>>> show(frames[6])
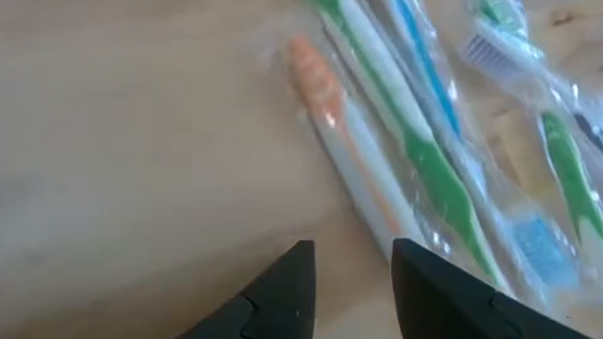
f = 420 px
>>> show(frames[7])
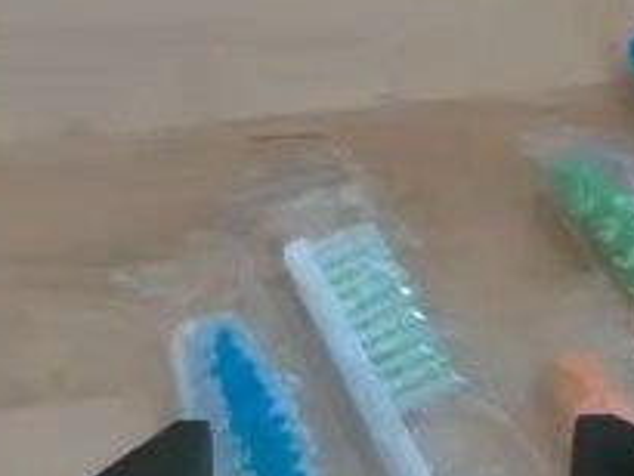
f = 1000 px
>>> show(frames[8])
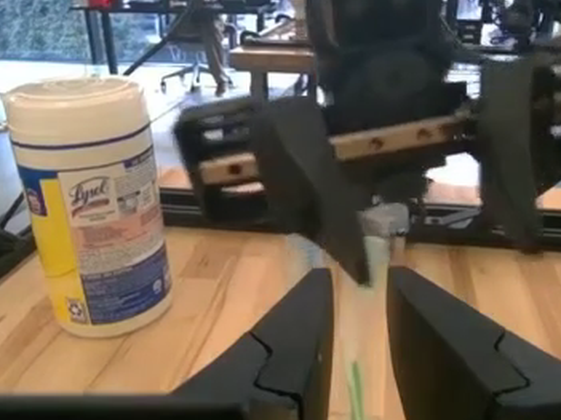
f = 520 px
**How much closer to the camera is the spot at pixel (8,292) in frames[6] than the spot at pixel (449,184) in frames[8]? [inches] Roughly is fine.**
26 inches

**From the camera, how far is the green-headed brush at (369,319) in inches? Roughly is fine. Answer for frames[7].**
6 inches

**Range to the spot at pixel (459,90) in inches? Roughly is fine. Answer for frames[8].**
9 inches

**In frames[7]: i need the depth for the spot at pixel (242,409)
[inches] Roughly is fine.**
6 inches

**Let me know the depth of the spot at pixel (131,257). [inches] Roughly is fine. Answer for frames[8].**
18 inches

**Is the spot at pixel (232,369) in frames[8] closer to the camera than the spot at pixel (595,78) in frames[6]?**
yes

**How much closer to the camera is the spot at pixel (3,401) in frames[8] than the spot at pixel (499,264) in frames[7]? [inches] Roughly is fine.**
5 inches

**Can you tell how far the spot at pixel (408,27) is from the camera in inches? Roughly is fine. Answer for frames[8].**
8 inches

